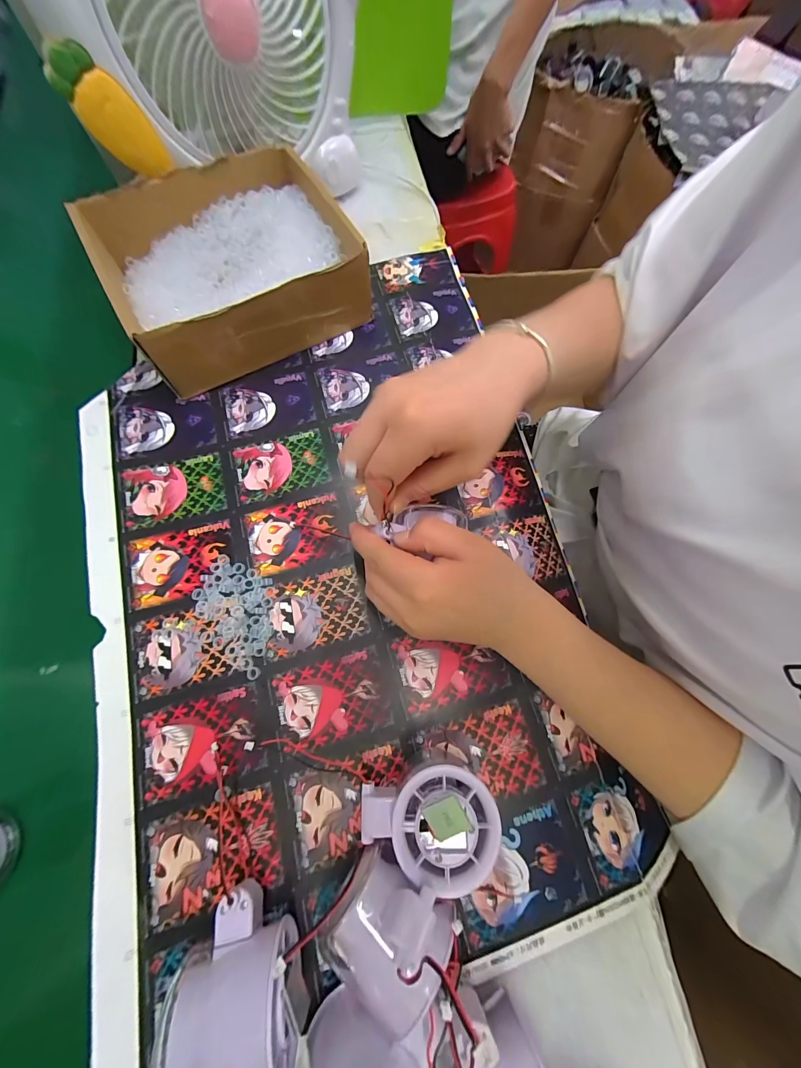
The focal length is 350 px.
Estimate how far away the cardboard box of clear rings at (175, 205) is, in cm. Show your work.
Opposite edges: (116, 315), (347, 216)
True size ≈ 23.9 cm
Size in the image = √((347 - 116)² + (315 - 216)²) = 251 px
Distance from the camera = focal length × true size / size in the image = 350 × 23.9 / 251 = 33.3 cm
